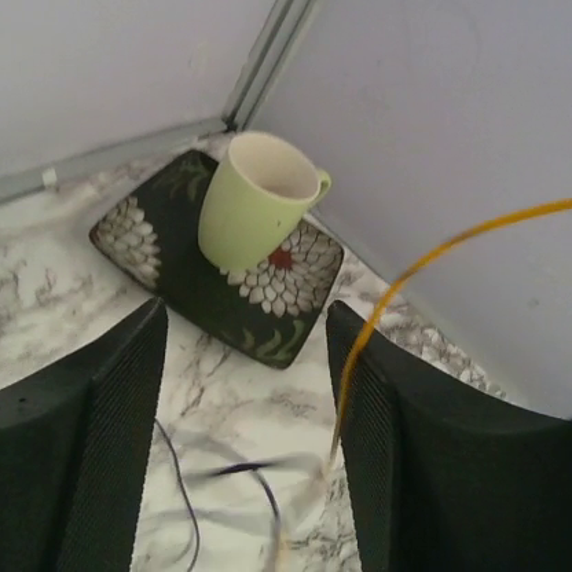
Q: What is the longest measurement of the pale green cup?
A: about 121mm
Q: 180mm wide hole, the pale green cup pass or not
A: yes
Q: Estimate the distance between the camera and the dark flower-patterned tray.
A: about 470mm
